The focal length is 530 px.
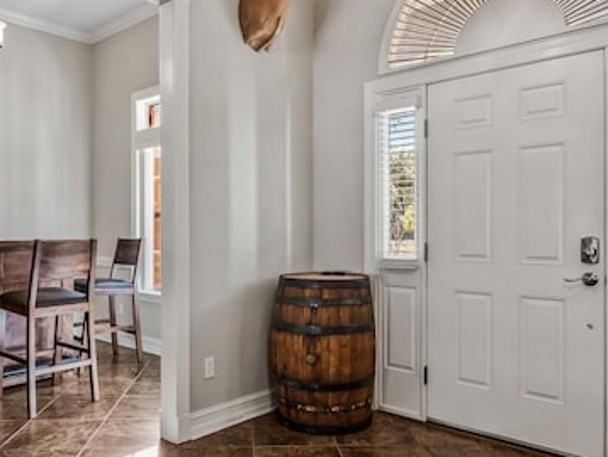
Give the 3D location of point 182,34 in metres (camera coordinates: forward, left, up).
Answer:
(2.73, 0.63, 1.01)

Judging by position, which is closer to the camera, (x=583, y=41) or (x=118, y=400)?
(x=583, y=41)

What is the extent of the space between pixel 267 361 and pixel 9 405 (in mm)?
1636

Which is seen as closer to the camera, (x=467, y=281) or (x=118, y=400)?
(x=467, y=281)

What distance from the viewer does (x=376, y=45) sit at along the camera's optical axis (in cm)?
318

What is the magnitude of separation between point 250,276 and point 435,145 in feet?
4.27

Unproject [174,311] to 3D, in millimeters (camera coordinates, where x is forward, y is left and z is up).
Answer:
(2765, 679, -433)

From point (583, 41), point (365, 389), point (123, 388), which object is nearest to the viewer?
point (583, 41)

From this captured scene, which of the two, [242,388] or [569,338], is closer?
[569,338]

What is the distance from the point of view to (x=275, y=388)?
3009mm

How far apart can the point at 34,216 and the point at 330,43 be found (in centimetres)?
332

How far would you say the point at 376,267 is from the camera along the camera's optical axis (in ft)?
10.5

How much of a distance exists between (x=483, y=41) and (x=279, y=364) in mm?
2044

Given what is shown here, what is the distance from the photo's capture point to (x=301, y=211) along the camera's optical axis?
343 centimetres

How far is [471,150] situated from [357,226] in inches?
32.5

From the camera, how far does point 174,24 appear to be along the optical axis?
272 cm

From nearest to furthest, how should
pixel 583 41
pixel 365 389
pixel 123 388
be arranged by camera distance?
pixel 583 41 < pixel 365 389 < pixel 123 388

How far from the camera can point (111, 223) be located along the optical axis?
5210 mm

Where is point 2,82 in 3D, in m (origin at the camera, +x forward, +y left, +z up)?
(4.75, 2.72, 1.32)

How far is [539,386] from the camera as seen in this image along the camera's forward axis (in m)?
2.61

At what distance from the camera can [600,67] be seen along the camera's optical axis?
2.41 meters

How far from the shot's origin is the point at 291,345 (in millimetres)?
2863

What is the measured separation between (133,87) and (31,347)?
2.74 m
